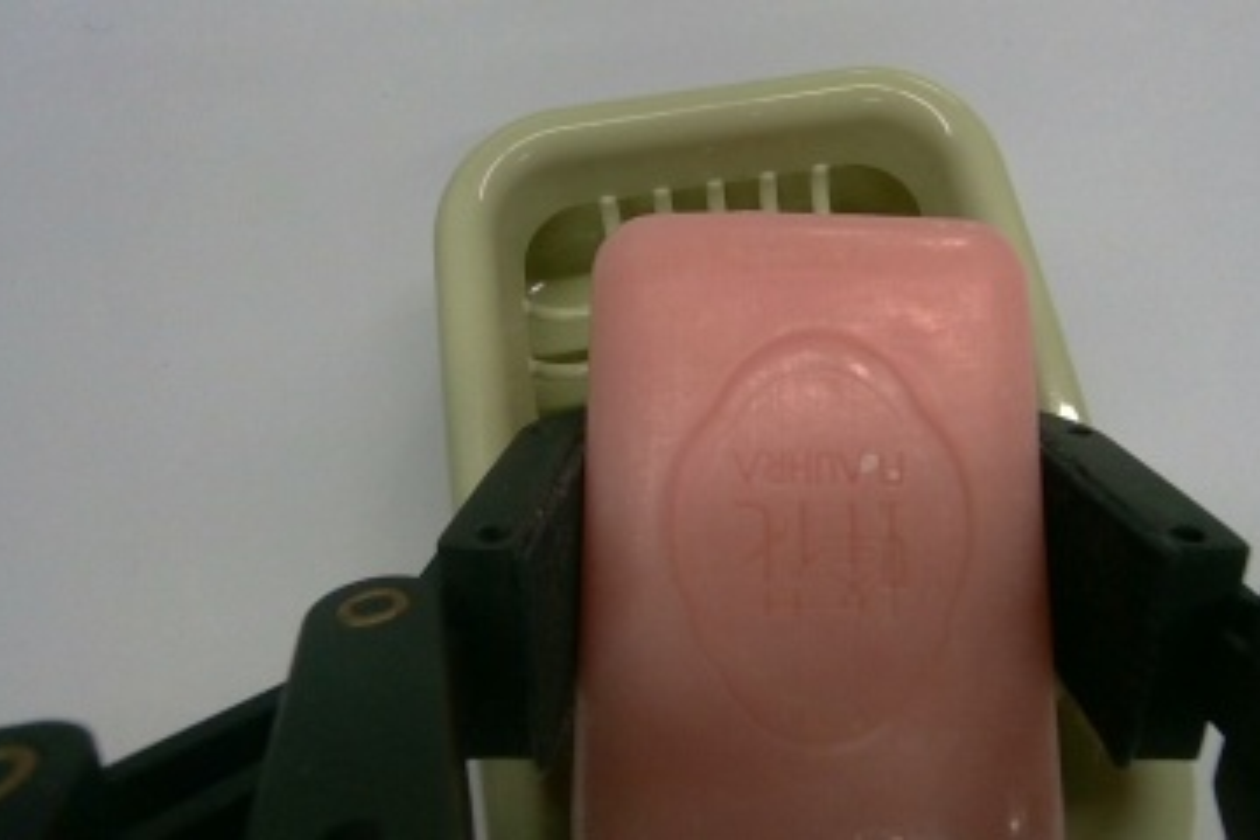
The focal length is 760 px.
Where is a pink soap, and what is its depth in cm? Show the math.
Location: (817, 684)
Edge pixels: (586, 526), (1041, 526)
Size in the image = 1041 - 586 = 455 px
Physical size ≈ 4.8 cm
Depth = focal length * physical size / size in the image = 760 * 4.8 / 455 = 8.0 cm
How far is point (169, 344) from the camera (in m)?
0.137
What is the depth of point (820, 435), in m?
0.078
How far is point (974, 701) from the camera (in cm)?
7.6
